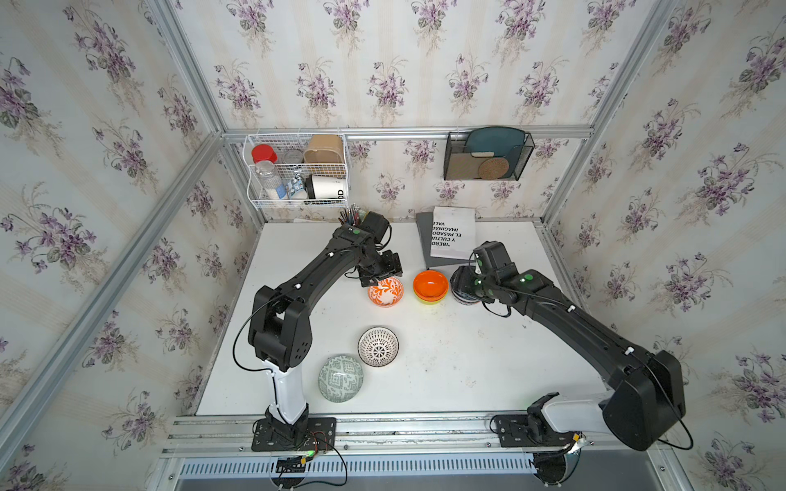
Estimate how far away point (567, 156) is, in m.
1.052
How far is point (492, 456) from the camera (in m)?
0.721
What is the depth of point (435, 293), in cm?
95.7
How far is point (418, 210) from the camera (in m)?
1.243
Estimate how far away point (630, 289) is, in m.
0.859
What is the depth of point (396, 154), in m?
1.062
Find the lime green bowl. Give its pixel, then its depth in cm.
(426, 303), 97.7 cm
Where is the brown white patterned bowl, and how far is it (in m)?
(378, 346), 0.877 m
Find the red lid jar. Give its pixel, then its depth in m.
(261, 152), 0.927 m
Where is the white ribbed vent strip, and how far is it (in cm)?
(252, 469), 70.3 cm
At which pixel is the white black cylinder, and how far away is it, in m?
(317, 187), 0.938 m
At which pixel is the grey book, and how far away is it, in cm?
(425, 220), 125.2 cm
